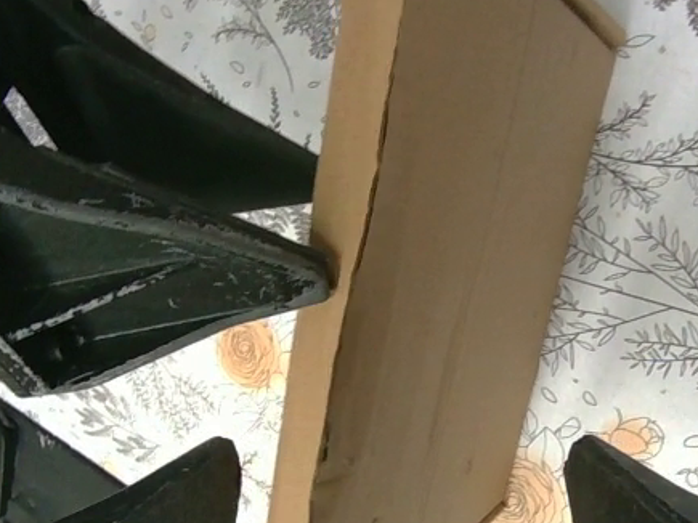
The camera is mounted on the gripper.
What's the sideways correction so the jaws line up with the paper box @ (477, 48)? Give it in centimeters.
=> Right: 1.6 cm
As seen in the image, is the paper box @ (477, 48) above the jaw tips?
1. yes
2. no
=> 1
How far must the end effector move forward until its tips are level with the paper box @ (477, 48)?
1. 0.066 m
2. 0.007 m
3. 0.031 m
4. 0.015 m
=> 1
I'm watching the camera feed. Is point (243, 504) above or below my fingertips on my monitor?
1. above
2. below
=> 2
